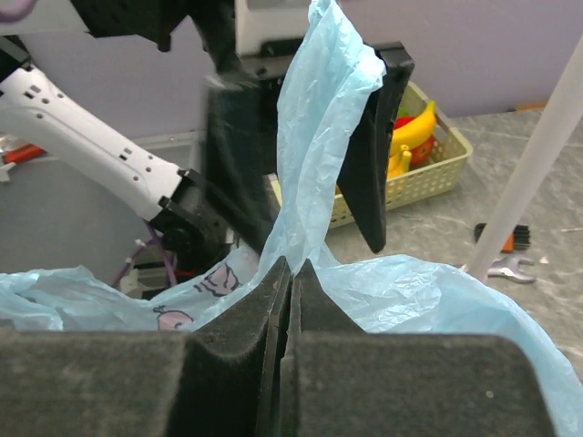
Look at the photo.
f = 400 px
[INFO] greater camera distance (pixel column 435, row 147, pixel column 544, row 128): pixel column 435, row 147
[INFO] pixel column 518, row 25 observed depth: 0.642 m
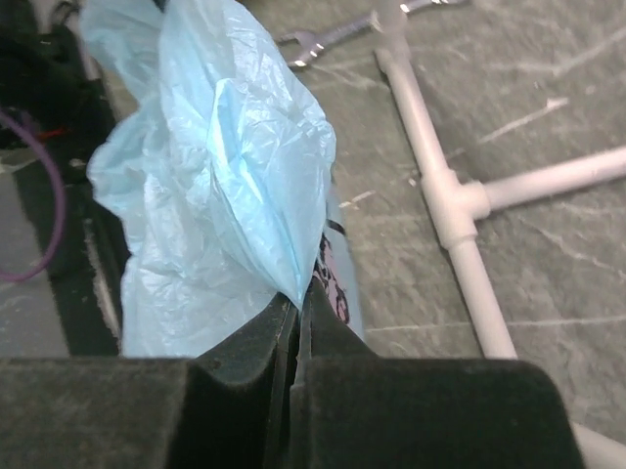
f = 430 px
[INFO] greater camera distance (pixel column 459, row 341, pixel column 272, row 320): pixel column 459, row 341
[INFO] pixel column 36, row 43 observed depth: 0.388 m
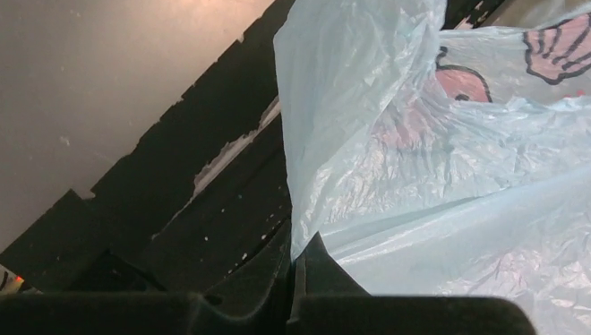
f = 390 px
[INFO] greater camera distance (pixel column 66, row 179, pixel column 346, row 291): pixel column 66, row 179
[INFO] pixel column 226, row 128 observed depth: 0.270 m
